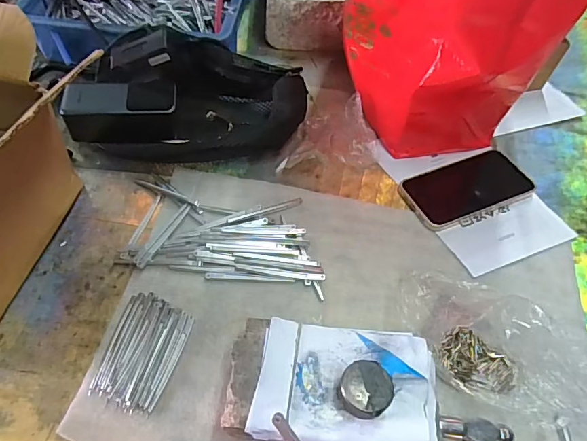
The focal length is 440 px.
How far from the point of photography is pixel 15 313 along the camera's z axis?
0.40 m

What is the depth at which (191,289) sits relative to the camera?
1.396ft

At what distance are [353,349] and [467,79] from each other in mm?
289

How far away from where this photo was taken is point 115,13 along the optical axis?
553 mm

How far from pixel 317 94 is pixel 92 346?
408mm

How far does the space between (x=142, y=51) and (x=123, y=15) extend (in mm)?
89

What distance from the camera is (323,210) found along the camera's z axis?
489 mm

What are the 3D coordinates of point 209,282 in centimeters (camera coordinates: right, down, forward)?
(-8.4, 6.1, 43.1)

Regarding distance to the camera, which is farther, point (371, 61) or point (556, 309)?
point (371, 61)

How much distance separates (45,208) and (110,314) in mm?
118

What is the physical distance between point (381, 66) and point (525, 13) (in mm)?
154

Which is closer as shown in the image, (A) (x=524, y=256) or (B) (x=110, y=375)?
(B) (x=110, y=375)

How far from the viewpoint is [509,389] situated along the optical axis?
1.296 ft

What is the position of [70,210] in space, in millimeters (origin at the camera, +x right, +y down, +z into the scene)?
(-244, -11, 467)

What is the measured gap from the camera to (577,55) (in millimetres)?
682

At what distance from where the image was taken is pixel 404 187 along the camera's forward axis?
51.5 centimetres

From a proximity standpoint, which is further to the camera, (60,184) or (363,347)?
(60,184)

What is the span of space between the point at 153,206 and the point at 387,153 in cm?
28.5

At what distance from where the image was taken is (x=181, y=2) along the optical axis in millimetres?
573

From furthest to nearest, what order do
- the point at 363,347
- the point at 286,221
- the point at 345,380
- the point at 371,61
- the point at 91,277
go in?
the point at 371,61, the point at 286,221, the point at 91,277, the point at 363,347, the point at 345,380

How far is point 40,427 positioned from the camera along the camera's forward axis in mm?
344

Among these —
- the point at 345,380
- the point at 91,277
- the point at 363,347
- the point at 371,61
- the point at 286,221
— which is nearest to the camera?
the point at 345,380

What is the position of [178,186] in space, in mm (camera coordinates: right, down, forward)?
(-132, -38, 493)
